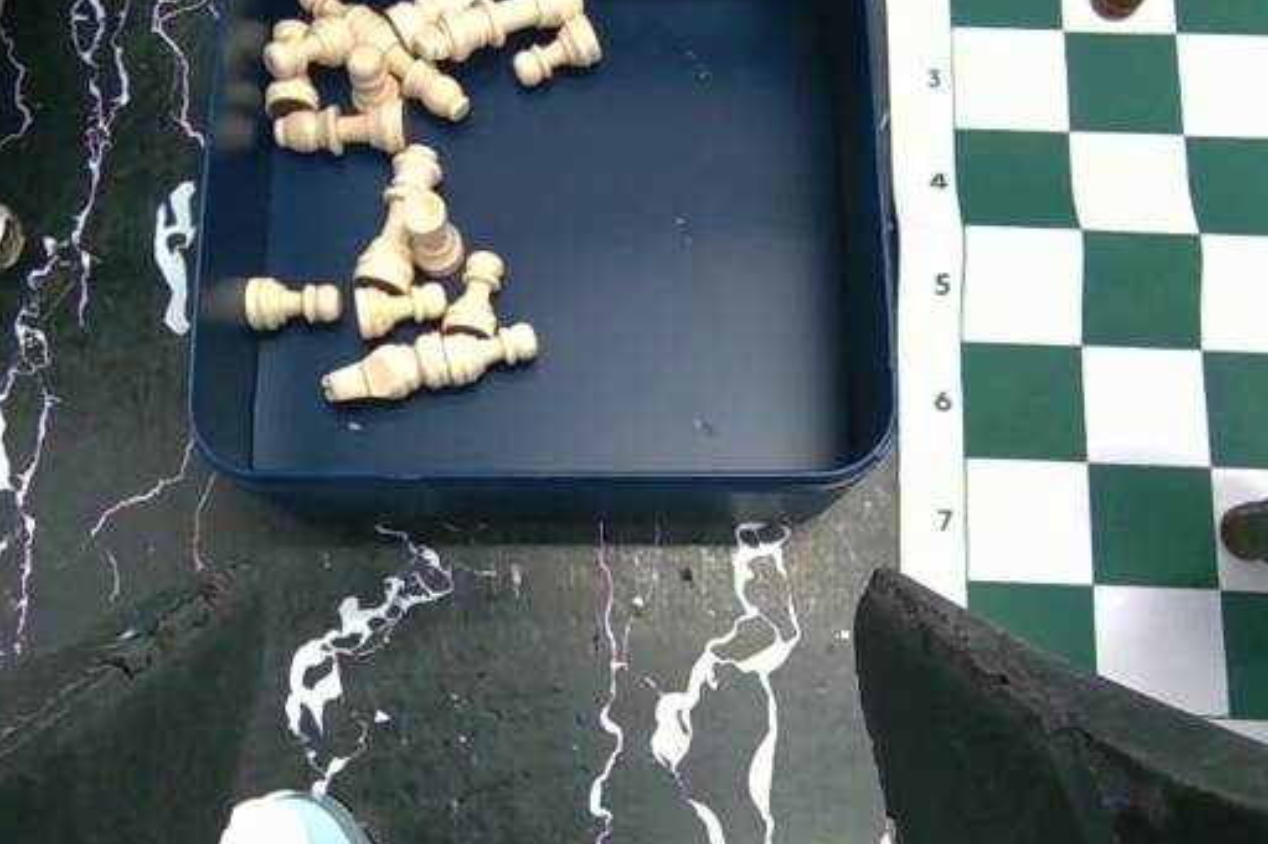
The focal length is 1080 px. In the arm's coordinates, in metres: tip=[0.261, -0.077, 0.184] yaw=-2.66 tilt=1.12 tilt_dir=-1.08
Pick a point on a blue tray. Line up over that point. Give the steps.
Blue tray: pixel (668, 179)
Going straight down, the gripper lands at: (575, 660)
Offset right in the image ≈ 0.031 m
Offset up in the image ≈ 0.152 m
Image right, in the arm's axes = (cos(yaw), sin(yaw)) = (cos(-2.66), sin(-2.66)) = (-0.886, -0.463)
Image up, in the arm's axes = (-sin(yaw), cos(yaw)) = (0.463, -0.886)
Move = offset right · image right + offset up · image up = 0.031 · (-0.886, -0.463) + 0.152 · (0.463, -0.886) = (0.043, -0.149) m
New position = tip + move = (0.261, -0.077) + (0.043, -0.149) = (0.304, -0.226) m
Distance to move = √(0.043² + (-0.149)²) = 0.155 m
Lined up before moving (within 0.02 m)? 0.155 ≥ 0.02, so no
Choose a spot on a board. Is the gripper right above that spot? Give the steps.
Board: pixel (1254, 217)
Going straight down, the gripper lands at: (575, 660)
Offset right in the image ≈ 0.216 m
Offset up in the image ≈ 0.137 m
Image right, in the arm's axes = (cos(yaw), sin(yaw)) = (cos(-2.66), sin(-2.66)) = (-0.886, -0.463)
Image up, in the arm's axes = (-sin(yaw), cos(yaw)) = (0.463, -0.886)
Move = offset right · image right + offset up · image up = 0.216 · (-0.886, -0.463) + 0.137 · (0.463, -0.886) = (-0.128, -0.221) m
New position = tip + move = (0.261, -0.077) + (-0.128, -0.221) = (0.133, -0.298) m
Distance to move = √((-0.128)² + (-0.221)²) = 0.255 m
Lined up (within 0.02 m)? 0.255 ≥ 0.02, so no
